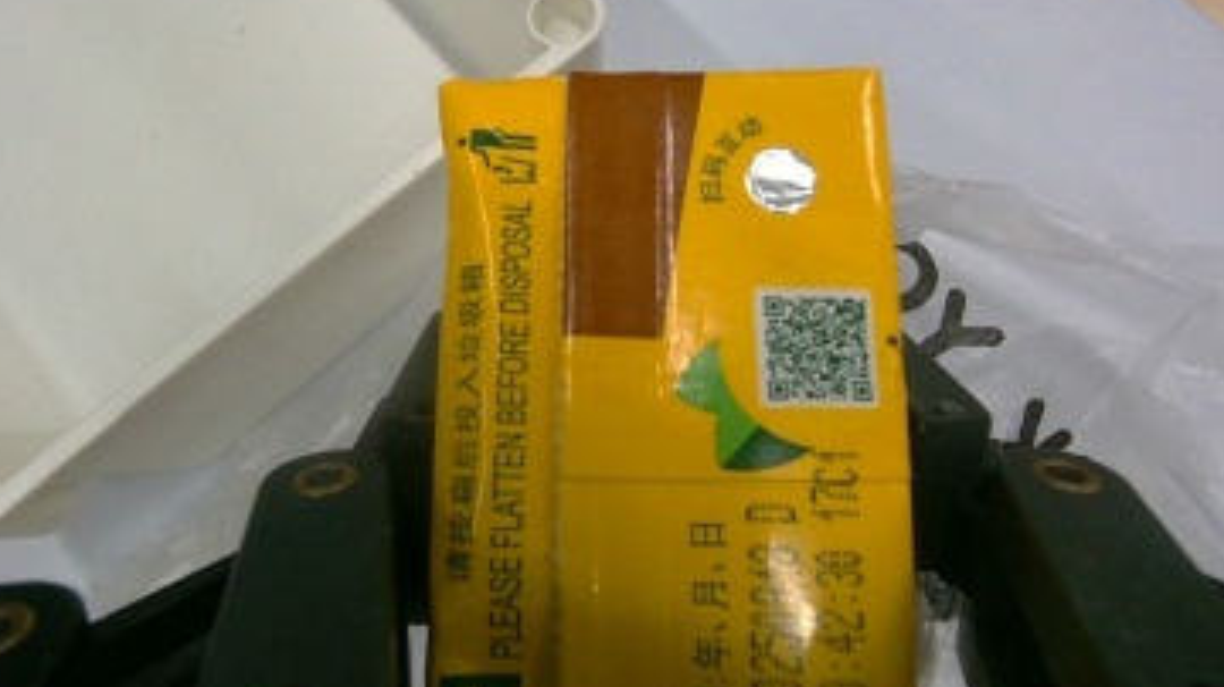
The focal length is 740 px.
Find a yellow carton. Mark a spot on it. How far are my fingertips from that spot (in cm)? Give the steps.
Where the fingertips would meet: pixel (669, 372), depth ≈ 11.2 cm
Yellow carton: pixel (674, 511), depth ≈ 7.0 cm
Forward = object depth − fingertip depth = 7.0 − 11.2 = -4.2 cm
Right of the fingertips ≈ -0.3 cm
Down from the fingertips ≈ 1.1 cm
Straight-line distance = √(forward² + right² + down²) = √((-4.2)² + (-0.3)² + 1.1²) = 4.4 cm
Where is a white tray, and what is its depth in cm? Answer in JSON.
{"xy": [168, 158], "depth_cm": 25.9}
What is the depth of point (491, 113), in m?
0.078
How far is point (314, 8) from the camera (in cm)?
27.1
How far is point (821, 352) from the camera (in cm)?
7.2
